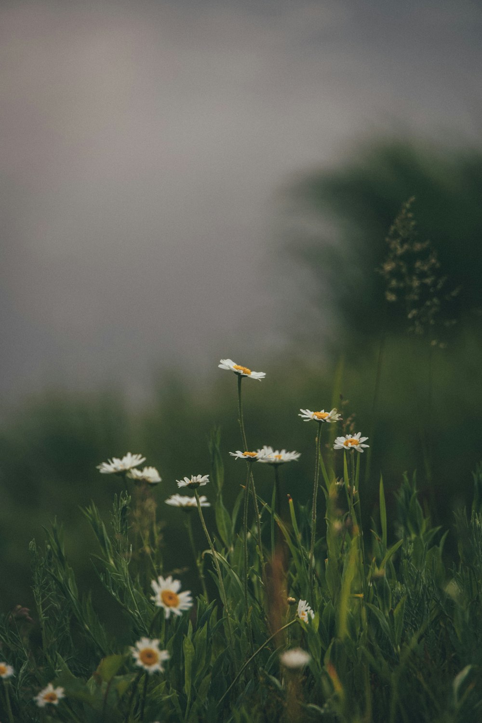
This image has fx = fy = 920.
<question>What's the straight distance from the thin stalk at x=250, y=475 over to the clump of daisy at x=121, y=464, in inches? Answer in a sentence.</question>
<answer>As the crow flies, the thin stalk at x=250, y=475 to the clump of daisy at x=121, y=464 is 4.9 in.</answer>
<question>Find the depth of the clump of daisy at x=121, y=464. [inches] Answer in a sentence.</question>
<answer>Measured from the camera, the clump of daisy at x=121, y=464 is 32.6 in away.</answer>
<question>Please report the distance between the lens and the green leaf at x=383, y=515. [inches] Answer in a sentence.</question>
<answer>The estimated depth of the green leaf at x=383, y=515 from the camera is 33.3 in.</answer>
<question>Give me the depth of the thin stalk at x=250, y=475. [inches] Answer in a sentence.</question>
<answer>As far as I can tell, the thin stalk at x=250, y=475 is 31.0 in from the camera.</answer>
